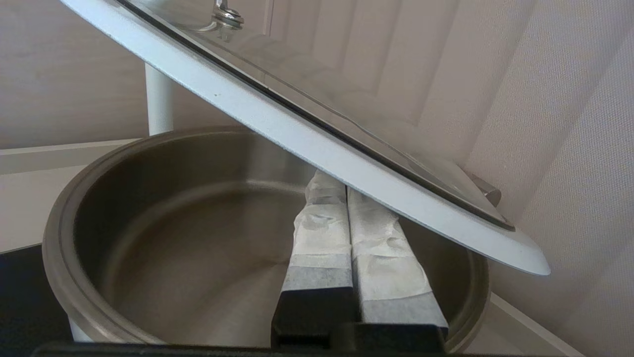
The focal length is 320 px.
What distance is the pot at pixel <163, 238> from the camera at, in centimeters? approximately 33.1 cm
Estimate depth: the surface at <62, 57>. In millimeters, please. approximately 453 mm
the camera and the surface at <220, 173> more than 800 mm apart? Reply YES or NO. NO
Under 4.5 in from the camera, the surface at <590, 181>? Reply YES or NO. NO
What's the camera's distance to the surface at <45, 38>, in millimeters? approximately 435 mm
